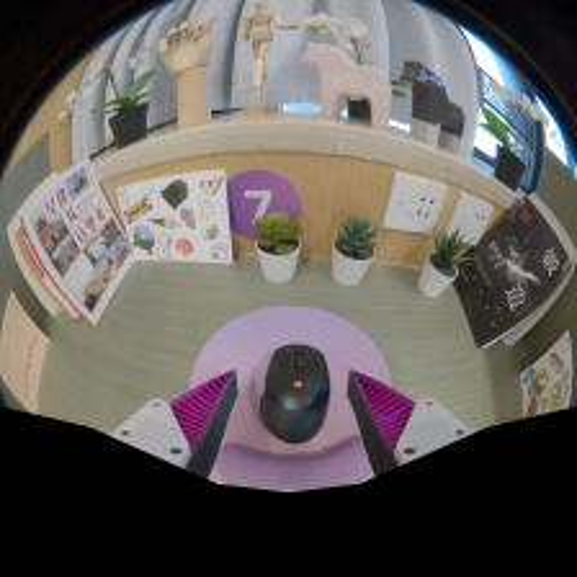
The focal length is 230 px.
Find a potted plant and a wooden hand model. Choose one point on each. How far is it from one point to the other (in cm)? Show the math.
Potted plant: at (279, 233), depth ≈ 28.1 cm
Wooden hand model: at (194, 106), depth ≈ 23.0 cm
Gap across the image ≈ 24.2 cm
Depth gap = 28.1 − 23.0 = 5.1 cm
Straight-line distance = √(gap across the image² + depth gap²) = √(24.2² + 5.1²) = 24.7 cm
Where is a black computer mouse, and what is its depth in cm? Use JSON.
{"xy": [297, 387], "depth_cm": 19.0}
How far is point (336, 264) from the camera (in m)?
0.31
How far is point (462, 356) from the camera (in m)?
0.25
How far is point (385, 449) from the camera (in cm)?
6.7
